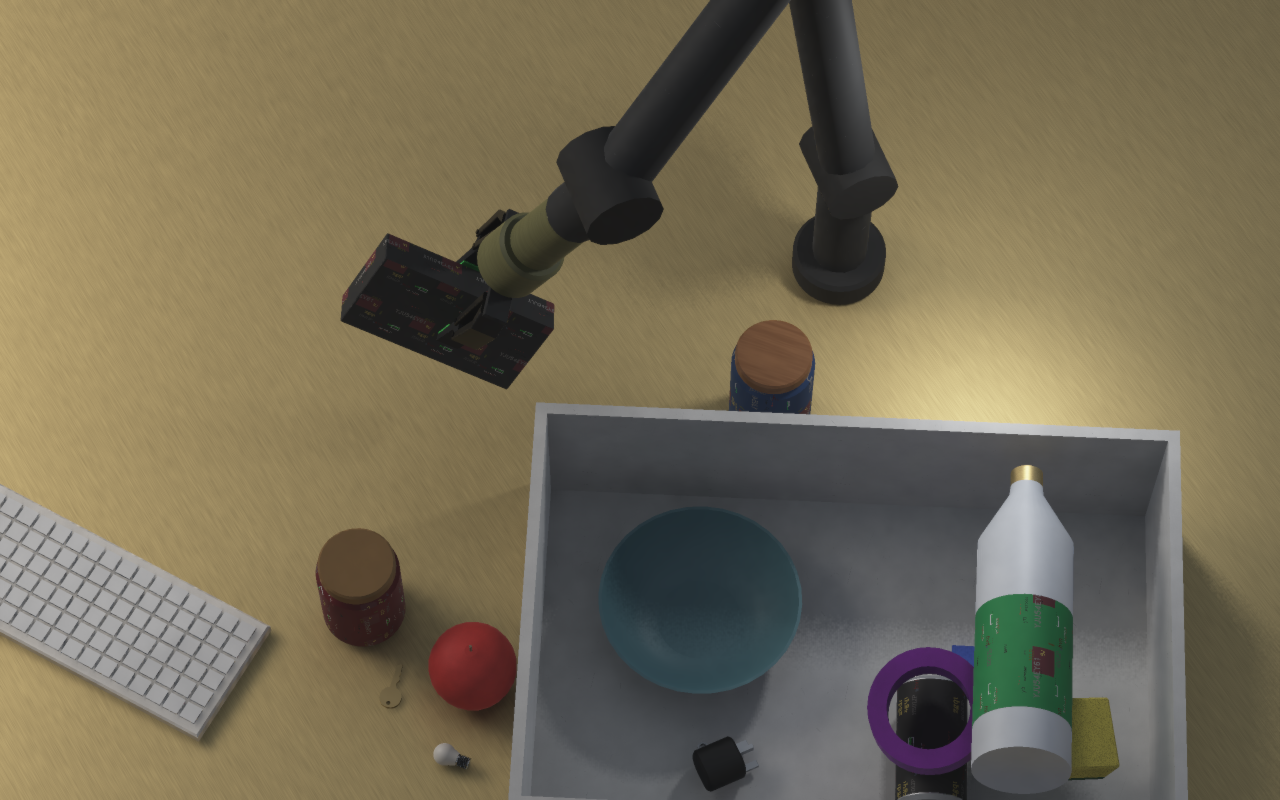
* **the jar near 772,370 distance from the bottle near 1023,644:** 0.38 m
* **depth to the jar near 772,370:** 3.33 m
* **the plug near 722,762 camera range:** 3.27 m
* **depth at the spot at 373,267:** 3.30 m
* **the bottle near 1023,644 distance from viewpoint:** 3.13 m
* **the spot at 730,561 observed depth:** 3.39 m
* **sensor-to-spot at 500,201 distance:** 3.59 m
